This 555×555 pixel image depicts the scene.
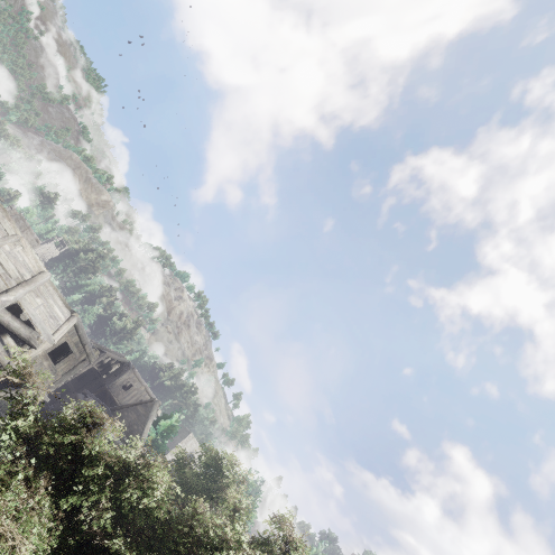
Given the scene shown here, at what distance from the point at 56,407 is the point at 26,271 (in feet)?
52.3

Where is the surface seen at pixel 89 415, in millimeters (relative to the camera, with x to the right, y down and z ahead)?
(-4403, 3187, 7993)

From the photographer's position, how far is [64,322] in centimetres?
1616

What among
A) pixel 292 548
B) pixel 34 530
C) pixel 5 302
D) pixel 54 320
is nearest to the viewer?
pixel 34 530

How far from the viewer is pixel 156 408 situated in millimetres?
25536

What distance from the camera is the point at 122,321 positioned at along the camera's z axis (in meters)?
77.3

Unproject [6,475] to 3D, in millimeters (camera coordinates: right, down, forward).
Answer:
(-5177, 3761, 6439)

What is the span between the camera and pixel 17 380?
26.6 ft

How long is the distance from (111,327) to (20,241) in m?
63.5

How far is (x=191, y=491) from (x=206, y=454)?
1.69 m

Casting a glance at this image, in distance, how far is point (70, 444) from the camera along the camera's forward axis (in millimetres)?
8011

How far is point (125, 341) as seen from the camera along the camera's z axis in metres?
76.3

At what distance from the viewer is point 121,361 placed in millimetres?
36762

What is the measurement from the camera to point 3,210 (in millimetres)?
15433

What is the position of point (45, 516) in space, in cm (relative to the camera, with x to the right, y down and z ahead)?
(-439, 448, 644)

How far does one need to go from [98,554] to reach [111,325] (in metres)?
72.2

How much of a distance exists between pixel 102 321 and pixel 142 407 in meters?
57.0

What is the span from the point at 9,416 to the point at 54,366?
9.30m

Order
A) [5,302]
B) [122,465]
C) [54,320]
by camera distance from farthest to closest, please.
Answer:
[54,320] > [5,302] > [122,465]

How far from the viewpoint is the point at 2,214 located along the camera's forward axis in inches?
606

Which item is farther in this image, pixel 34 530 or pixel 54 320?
pixel 54 320

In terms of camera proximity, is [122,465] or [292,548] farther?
[292,548]
